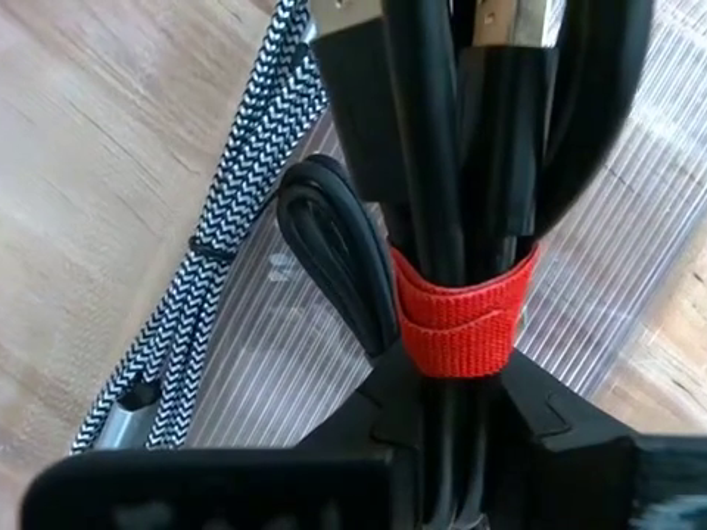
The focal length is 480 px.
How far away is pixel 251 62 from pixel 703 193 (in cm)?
13.1

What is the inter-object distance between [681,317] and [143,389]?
157 mm

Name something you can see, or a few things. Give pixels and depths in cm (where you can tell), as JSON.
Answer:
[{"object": "grey braided cable", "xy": [221, 265]}, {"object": "red strap", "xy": [457, 318], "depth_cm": 6.9}]

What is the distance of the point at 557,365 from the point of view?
0.446 ft

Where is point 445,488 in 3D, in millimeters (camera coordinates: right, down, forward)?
(15, 37, 77)

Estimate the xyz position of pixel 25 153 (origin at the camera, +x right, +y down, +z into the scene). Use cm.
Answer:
(-9.2, -3.2, 14.3)

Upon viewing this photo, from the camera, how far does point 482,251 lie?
6.8 centimetres

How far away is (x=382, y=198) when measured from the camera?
0.234ft

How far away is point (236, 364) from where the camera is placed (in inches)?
5.71

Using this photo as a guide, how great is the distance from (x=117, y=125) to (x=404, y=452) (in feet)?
0.417

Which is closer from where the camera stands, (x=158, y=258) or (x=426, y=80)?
(x=426, y=80)

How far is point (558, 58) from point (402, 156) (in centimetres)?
2.5

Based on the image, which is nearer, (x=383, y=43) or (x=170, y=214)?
(x=383, y=43)

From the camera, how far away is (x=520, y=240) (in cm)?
7.0

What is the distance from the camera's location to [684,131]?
0.400 feet

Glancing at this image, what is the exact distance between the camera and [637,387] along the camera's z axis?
0.441 feet

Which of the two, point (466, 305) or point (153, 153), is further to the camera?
point (153, 153)

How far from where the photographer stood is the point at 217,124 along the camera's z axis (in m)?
0.136
